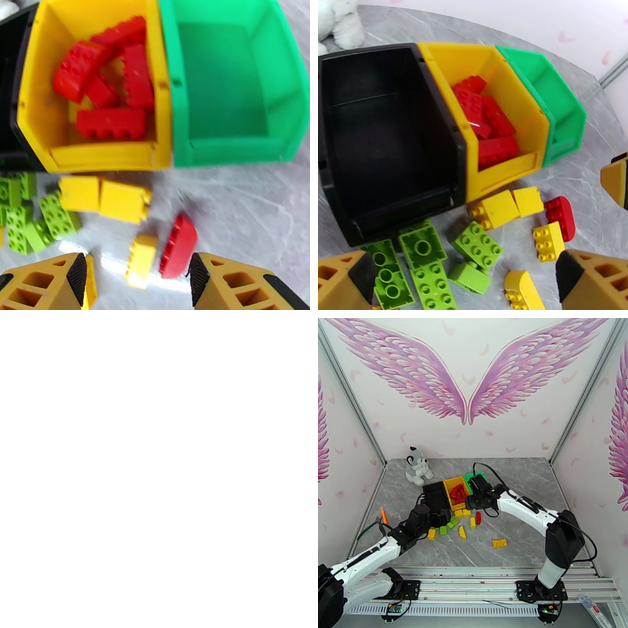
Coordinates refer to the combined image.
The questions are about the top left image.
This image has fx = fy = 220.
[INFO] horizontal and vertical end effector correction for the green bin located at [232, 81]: Right by 4 inches, then up by 2 inches.
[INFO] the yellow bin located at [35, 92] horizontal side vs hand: Left.
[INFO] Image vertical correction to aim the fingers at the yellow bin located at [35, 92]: Up.
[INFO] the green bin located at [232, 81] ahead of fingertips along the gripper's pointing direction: 6 inches.
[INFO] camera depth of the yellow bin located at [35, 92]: 7 inches.
